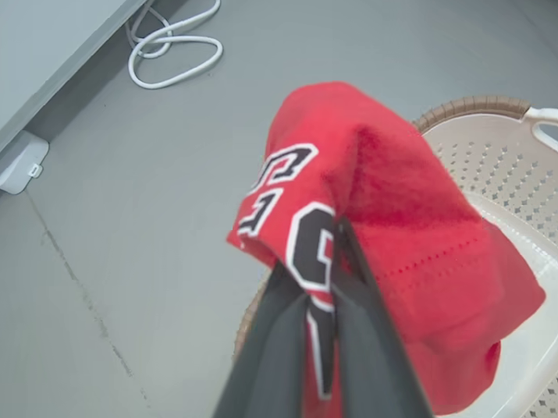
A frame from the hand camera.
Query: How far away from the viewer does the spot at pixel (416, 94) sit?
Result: approx. 439 mm
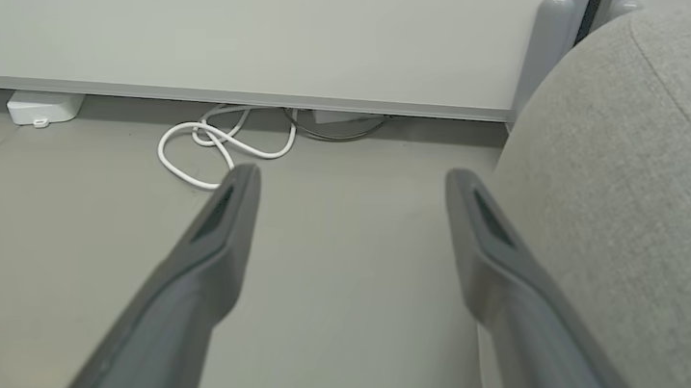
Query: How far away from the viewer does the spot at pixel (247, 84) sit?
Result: approx. 639 mm
